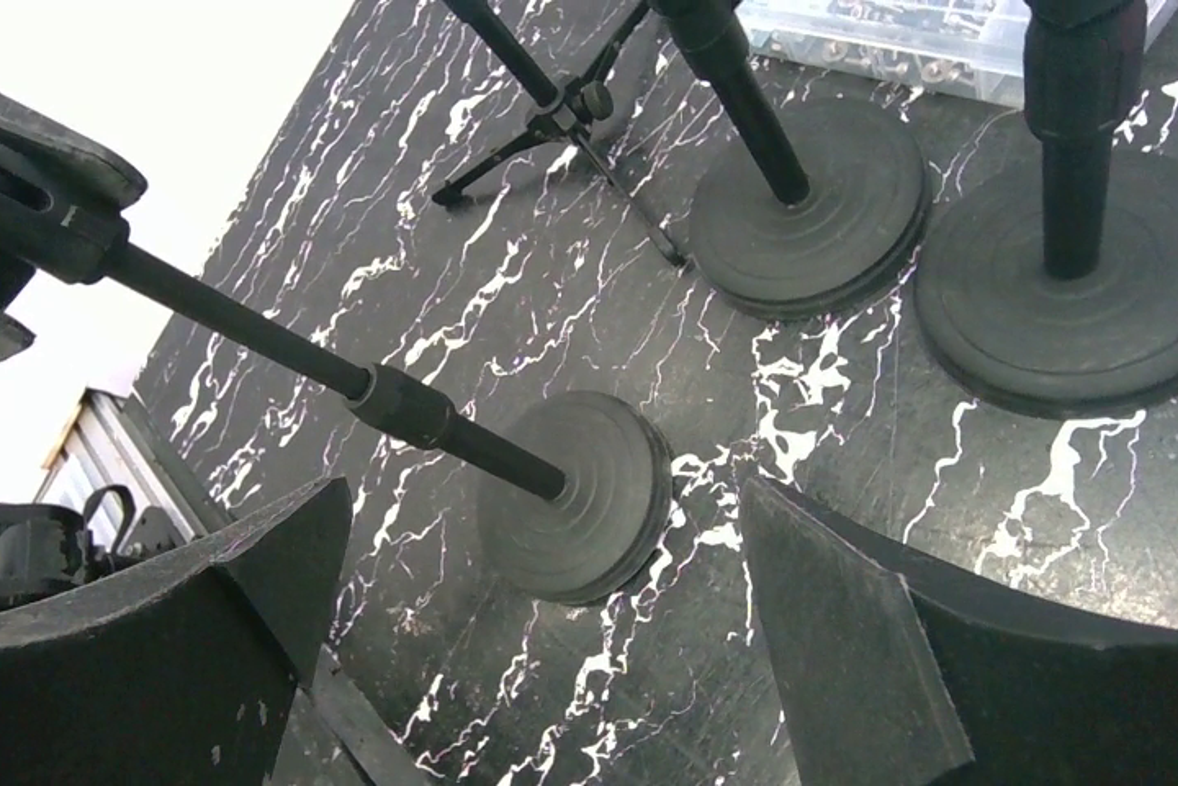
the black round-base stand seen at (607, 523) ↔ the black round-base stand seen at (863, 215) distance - 183 millimeters
